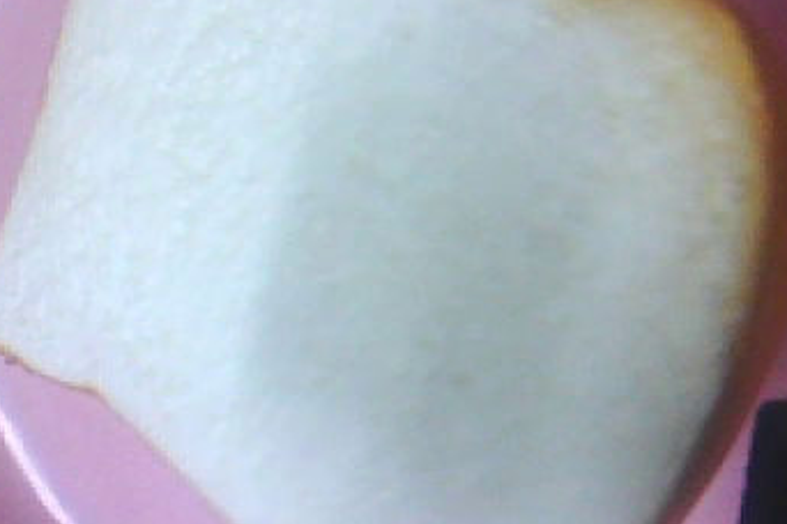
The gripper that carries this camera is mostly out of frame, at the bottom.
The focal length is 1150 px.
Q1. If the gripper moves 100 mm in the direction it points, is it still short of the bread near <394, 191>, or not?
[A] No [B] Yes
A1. A

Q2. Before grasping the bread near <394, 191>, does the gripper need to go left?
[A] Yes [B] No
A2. B

